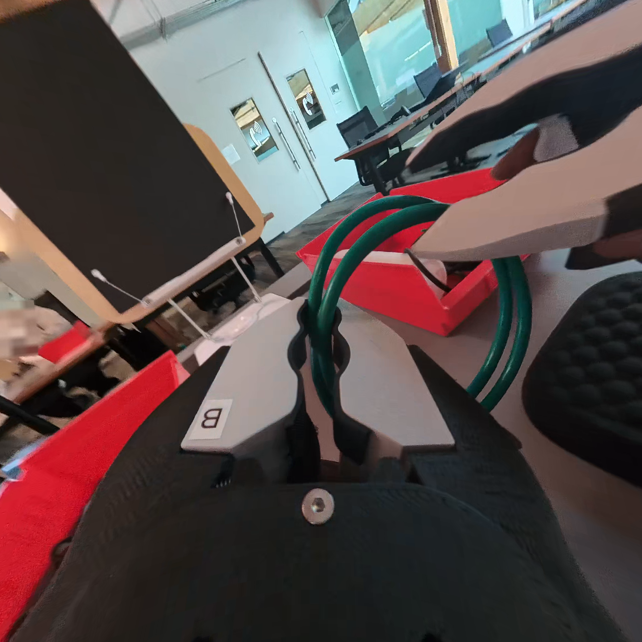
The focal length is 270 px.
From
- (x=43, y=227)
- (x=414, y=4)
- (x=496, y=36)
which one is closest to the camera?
(x=43, y=227)

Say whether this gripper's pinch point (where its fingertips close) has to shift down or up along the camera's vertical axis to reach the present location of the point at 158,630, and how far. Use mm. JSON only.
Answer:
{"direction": "down", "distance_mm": 52}

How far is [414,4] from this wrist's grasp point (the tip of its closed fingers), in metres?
6.674

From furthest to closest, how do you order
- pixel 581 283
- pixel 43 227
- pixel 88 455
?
pixel 43 227 → pixel 88 455 → pixel 581 283

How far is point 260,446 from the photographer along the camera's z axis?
0.065m

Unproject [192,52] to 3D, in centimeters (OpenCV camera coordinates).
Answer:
(-176.2, -366.8, 368.2)

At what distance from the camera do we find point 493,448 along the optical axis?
0.206ft

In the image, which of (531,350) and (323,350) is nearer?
(323,350)

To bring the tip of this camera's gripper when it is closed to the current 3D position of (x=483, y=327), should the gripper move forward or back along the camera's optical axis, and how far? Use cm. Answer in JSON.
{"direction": "forward", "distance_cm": 14.1}

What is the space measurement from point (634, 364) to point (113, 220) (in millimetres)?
645

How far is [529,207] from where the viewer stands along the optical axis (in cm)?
8.1

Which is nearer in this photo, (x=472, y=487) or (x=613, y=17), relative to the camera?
(x=472, y=487)

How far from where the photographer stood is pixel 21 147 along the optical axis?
1.342 feet

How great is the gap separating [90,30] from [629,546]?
842mm

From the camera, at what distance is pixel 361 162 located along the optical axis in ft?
8.928

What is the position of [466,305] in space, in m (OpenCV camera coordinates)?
(0.152, -0.017, 0.280)

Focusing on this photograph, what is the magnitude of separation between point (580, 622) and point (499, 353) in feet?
0.382

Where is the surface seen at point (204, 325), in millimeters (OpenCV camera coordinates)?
(-1313, 54, 3026)

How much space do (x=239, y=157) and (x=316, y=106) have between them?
5.510ft

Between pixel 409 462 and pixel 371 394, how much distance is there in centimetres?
2.0

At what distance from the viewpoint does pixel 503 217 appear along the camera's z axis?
8.6 centimetres

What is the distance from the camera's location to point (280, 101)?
4369 millimetres

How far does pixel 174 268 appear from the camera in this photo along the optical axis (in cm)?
48.0

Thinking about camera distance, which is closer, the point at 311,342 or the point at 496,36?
the point at 311,342

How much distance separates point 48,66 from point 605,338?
784 mm

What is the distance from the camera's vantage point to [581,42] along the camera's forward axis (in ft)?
0.315

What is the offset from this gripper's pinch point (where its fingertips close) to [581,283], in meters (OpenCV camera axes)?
(0.260, -0.028, 0.124)
